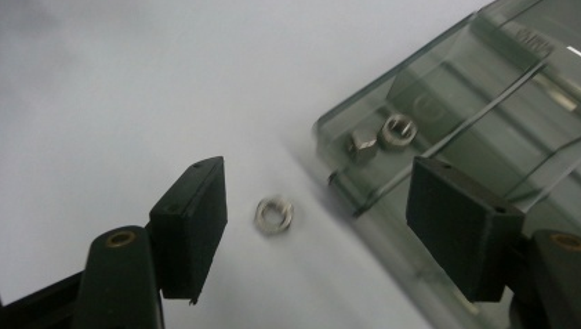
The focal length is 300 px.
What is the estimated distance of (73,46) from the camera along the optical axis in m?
0.233

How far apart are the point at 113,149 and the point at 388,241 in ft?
0.614

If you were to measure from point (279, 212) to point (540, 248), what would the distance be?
0.444ft

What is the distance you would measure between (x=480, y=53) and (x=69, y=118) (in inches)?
11.75

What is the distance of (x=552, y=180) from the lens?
0.552 ft

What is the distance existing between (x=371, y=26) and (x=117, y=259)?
0.236 metres

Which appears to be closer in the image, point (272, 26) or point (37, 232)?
point (37, 232)

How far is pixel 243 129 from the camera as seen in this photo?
0.205 metres

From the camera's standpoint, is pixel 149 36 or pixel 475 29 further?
pixel 149 36

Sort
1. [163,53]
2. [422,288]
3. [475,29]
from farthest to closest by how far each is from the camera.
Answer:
[163,53], [475,29], [422,288]

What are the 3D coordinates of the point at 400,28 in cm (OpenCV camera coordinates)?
(8.6, -10.6, 23.3)

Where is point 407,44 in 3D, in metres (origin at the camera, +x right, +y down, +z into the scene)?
(0.089, -0.091, 0.228)

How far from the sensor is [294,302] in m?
0.167

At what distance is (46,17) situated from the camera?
243 mm

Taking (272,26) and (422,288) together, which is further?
(272,26)

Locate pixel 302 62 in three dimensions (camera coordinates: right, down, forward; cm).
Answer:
(0.9, -7.6, 22.3)

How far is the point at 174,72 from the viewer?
0.222m

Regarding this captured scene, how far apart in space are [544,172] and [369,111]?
11.3 centimetres

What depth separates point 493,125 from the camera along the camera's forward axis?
20.1 centimetres

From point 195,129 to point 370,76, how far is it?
0.428 feet

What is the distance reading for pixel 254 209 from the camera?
18.5 cm

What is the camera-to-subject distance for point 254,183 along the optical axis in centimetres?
19.1

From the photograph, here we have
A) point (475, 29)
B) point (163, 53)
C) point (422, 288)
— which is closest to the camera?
point (422, 288)
